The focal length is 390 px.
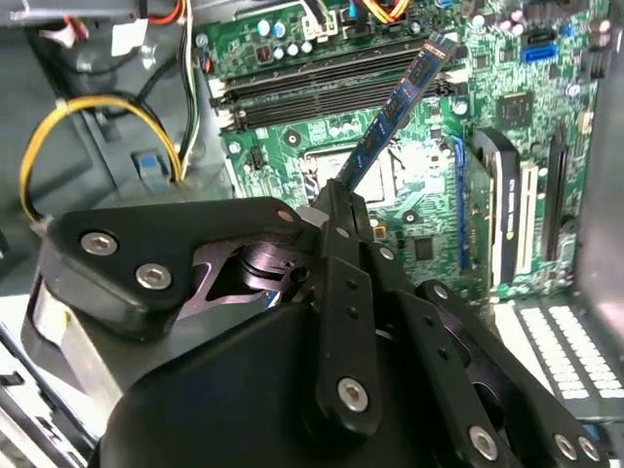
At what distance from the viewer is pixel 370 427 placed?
61 mm

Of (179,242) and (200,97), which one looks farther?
(200,97)

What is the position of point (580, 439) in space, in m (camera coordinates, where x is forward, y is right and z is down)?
(0.085, 0.060, 0.047)

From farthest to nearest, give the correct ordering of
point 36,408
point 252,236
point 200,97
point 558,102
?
point 200,97, point 558,102, point 36,408, point 252,236

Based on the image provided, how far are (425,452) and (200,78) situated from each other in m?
0.26

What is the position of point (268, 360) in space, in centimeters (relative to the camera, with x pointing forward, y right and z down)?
(7.3, -0.8, 2.4)

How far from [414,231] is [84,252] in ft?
0.85

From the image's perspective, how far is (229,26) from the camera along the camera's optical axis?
242mm

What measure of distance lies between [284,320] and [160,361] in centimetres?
2.6

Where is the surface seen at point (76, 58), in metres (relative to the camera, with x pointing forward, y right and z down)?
(0.270, -0.166, -0.122)

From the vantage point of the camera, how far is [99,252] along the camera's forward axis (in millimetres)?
73

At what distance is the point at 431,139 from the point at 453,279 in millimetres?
121

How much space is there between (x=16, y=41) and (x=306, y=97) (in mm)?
189

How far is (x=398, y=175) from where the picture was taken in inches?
10.84

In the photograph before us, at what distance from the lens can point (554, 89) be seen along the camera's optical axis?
23.8cm

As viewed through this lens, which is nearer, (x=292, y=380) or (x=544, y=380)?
(x=292, y=380)

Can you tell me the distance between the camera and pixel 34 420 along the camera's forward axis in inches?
8.46

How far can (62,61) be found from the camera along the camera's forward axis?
10.68 inches

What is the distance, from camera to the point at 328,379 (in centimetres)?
6.5

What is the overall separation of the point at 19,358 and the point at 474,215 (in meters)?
0.27

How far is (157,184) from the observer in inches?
11.51

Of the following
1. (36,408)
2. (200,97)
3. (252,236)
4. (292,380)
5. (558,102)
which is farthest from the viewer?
(200,97)
